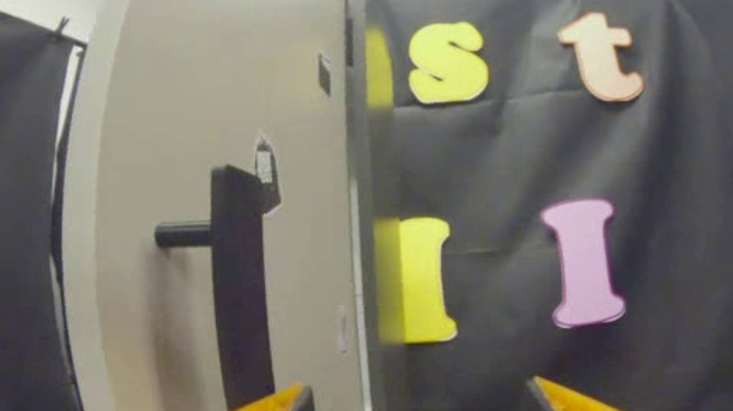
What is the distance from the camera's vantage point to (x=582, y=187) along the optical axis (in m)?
0.838

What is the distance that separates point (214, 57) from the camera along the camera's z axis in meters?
0.200

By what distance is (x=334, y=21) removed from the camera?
0.428 m

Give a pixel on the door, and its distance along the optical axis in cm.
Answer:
(191, 234), 15.3 cm

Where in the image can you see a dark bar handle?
[238, 290]

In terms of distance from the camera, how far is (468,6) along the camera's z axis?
0.986m

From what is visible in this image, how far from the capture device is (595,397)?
75.2 cm

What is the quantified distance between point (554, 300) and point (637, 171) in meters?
0.347

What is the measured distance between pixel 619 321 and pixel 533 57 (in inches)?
27.01

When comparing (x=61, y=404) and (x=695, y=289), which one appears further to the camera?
(x=61, y=404)

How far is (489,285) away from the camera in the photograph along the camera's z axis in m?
0.860

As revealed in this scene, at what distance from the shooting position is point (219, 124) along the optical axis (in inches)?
8.01

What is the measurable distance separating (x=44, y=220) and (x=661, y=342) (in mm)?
1567

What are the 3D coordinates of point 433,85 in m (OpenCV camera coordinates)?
(0.145, -0.304, 0.960)

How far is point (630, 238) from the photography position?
782 millimetres

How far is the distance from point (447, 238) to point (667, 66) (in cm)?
68.0

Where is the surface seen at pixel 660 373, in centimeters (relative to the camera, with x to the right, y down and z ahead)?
(59.2, 39.0, 71.7)

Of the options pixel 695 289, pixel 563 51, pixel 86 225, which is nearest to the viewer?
pixel 86 225

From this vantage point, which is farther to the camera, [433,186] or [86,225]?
[433,186]
